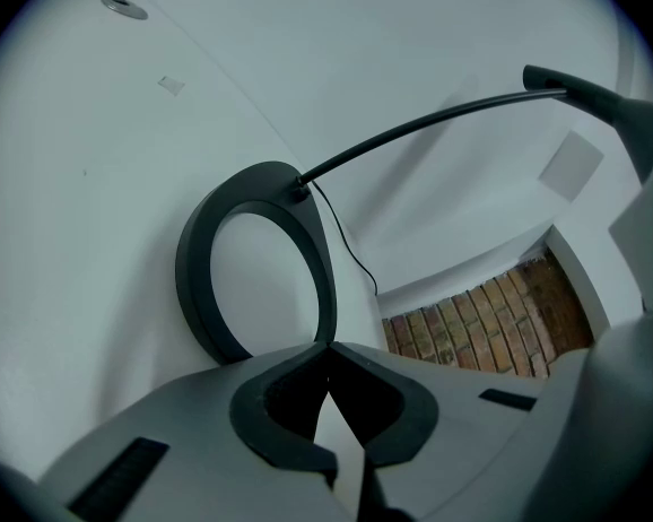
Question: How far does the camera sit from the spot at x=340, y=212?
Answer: about 38.2 cm

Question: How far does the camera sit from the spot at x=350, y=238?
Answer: about 39.9 cm

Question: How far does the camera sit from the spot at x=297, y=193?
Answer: about 15.3 cm

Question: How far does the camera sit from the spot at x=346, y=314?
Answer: about 20.6 cm

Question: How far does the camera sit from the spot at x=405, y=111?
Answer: about 21.8 cm

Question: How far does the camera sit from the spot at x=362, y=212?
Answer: about 38.9 cm

